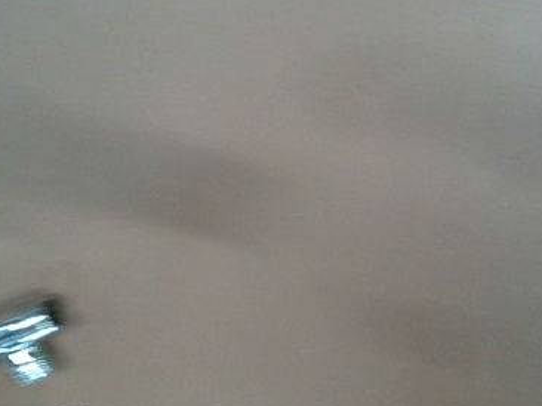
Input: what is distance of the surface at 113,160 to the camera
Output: 0.265 m
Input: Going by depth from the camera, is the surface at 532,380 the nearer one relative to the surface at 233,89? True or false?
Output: false
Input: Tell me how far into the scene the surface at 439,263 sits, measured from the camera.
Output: 0.270 m
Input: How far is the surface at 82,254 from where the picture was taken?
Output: 0.283 m
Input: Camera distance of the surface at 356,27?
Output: 0.237 m
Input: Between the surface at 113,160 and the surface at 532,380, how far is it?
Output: 0.236 m
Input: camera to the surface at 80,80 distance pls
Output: 0.254 m
